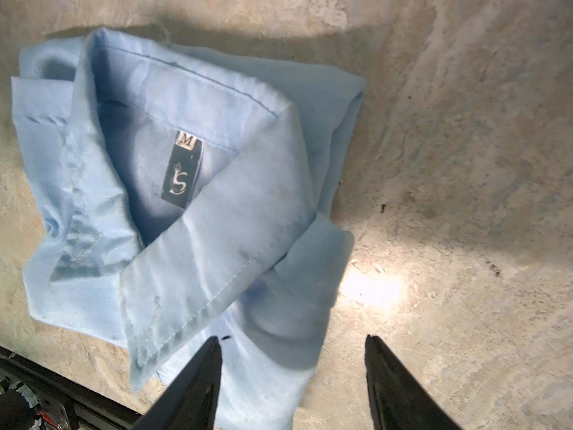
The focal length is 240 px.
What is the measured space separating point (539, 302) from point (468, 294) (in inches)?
1.14

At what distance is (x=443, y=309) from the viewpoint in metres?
0.13

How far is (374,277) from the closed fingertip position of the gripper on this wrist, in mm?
72

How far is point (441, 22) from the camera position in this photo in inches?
4.11

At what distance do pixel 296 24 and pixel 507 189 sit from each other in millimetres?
129

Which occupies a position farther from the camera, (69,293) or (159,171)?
(69,293)

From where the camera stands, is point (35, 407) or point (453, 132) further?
point (35, 407)

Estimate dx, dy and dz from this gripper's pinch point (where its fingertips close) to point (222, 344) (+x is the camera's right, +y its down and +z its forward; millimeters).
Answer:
(-32, 11, 26)

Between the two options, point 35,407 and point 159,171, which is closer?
point 159,171

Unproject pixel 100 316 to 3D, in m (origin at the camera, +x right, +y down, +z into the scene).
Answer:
(-0.131, 0.067, 0.175)

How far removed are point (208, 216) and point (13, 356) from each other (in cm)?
53.5

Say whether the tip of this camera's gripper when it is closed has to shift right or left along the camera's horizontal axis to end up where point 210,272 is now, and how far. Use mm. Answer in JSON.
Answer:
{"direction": "left", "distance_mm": 36}

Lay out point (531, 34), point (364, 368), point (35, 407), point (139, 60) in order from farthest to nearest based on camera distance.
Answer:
point (35, 407)
point (364, 368)
point (139, 60)
point (531, 34)

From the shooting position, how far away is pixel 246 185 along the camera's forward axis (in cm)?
10.5

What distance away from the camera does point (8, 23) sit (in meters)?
0.21

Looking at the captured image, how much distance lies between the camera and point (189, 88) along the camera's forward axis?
12.0 centimetres

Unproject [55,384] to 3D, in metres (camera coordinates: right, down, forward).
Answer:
(-0.333, 0.228, 0.359)

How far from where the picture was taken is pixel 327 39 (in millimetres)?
123

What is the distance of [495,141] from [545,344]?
9.9 centimetres

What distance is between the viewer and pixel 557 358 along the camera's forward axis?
0.12 meters

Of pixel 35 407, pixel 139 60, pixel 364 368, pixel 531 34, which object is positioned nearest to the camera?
pixel 531 34

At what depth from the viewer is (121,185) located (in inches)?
5.59

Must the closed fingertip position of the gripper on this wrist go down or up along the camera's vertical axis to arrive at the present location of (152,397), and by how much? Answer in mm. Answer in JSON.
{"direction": "down", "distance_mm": 138}

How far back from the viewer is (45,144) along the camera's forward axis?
166 mm

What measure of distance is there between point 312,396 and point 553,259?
0.549 feet

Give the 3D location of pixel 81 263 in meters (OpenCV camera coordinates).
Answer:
(-0.137, 0.030, 0.165)
